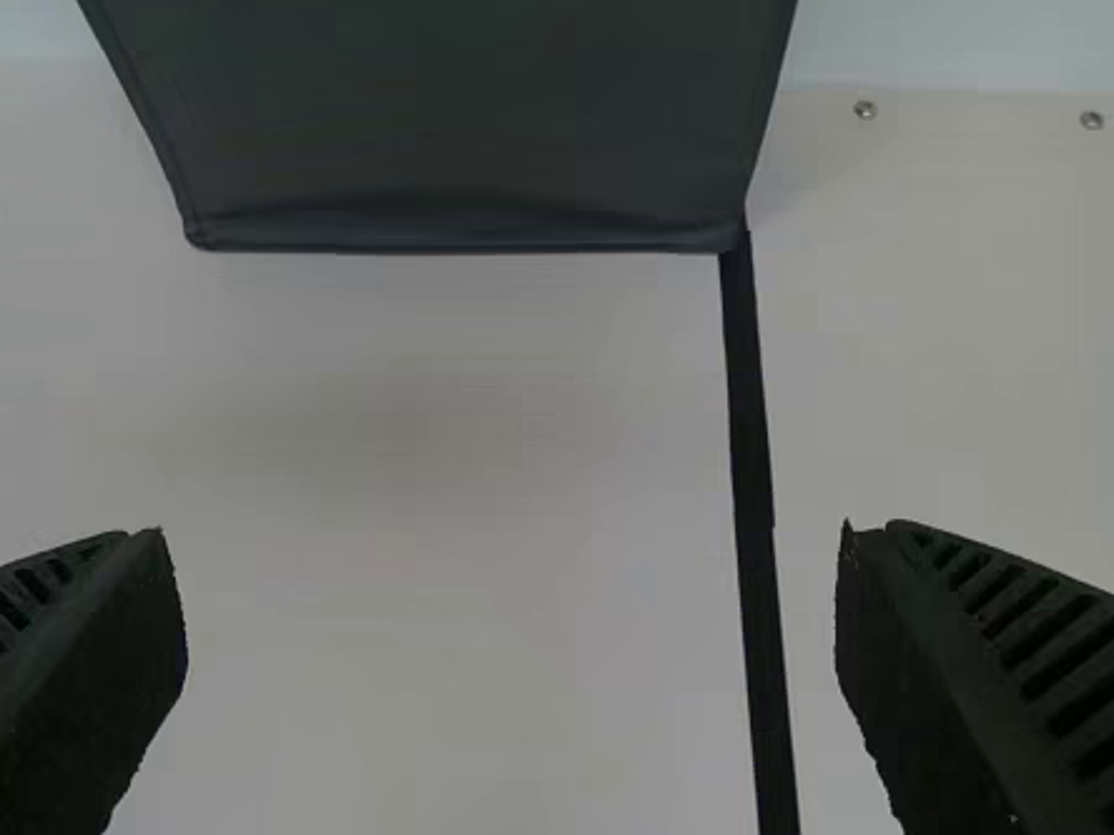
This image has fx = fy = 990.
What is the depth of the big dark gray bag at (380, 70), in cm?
42.8
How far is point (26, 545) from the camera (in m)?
0.45
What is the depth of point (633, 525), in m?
0.47
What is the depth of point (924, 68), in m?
0.59
